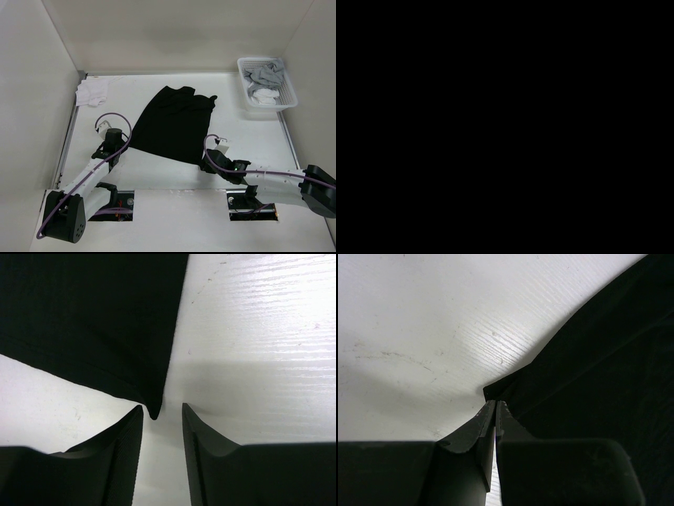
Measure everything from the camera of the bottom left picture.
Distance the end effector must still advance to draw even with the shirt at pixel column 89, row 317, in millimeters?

71 mm

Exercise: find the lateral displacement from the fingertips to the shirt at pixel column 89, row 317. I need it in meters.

0.061 m left

